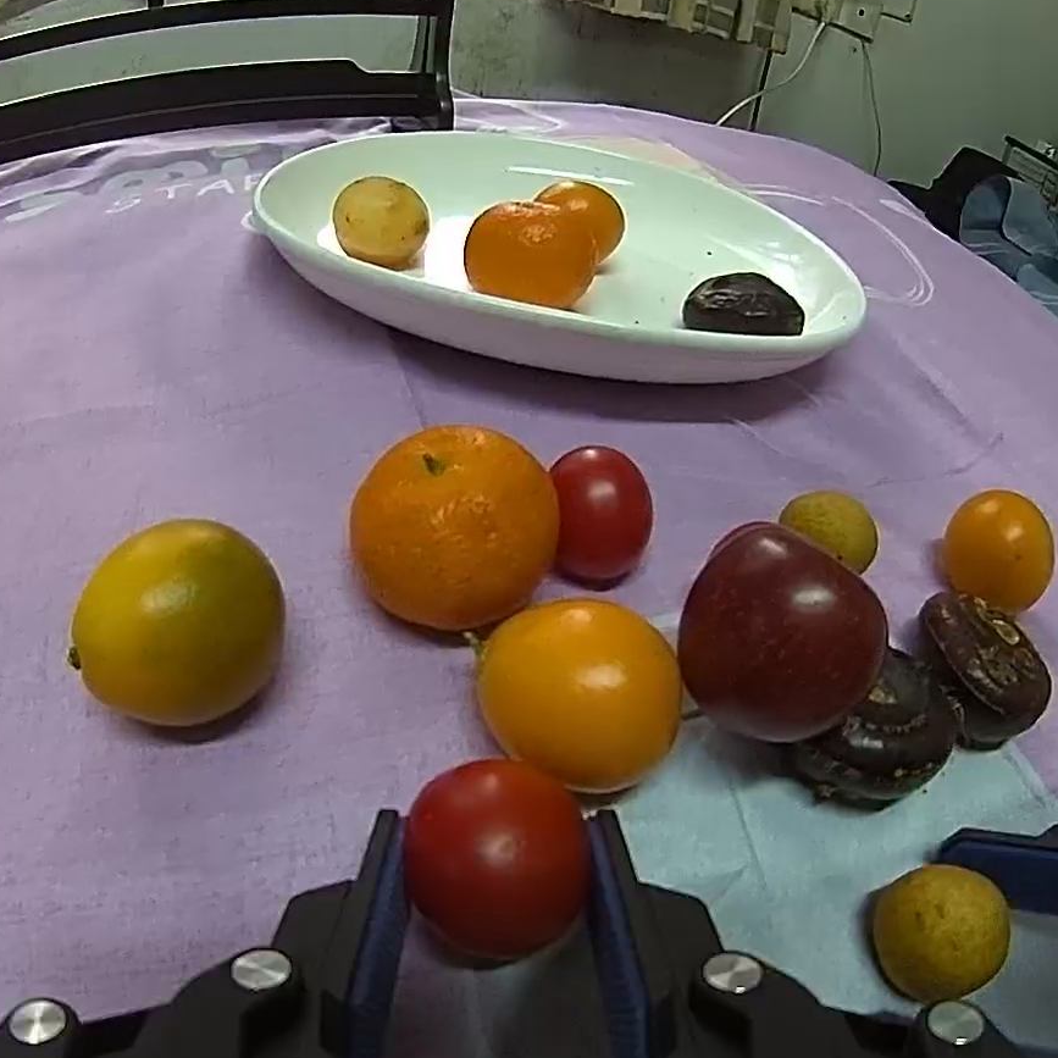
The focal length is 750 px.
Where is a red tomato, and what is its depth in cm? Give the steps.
Location: (497, 857)
Opposite edges: (407, 869), (585, 852)
Size in the image = √((585 - 407)² + (869 - 852)²) = 179 px
True size ≈ 2.6 cm
Distance from the camera = focal length × true size / size in the image = 750 × 2.6 / 179 = 10.9 cm
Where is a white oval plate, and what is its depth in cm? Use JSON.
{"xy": [781, 232], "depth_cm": 31.1}
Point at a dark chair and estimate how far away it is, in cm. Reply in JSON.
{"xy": [153, 98], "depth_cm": 32.7}
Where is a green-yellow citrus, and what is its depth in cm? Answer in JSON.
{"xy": [177, 622], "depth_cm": 11.9}
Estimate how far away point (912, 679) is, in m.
0.146
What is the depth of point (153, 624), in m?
0.117
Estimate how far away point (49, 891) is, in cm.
11.0
